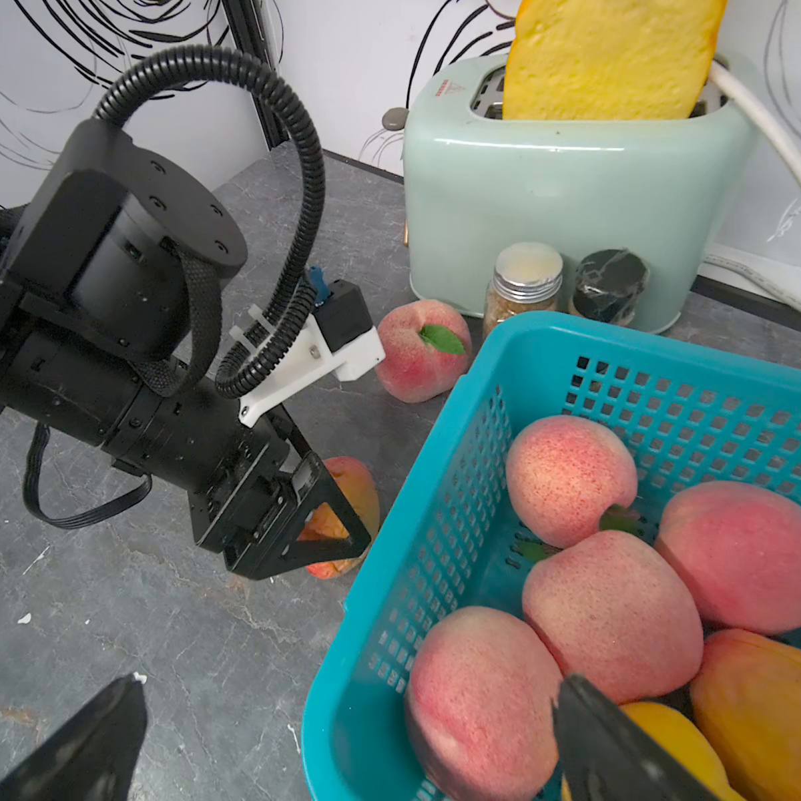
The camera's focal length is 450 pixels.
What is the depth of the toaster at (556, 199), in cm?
30.4
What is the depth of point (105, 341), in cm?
17.4
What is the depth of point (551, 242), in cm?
32.1
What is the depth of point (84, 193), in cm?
14.5
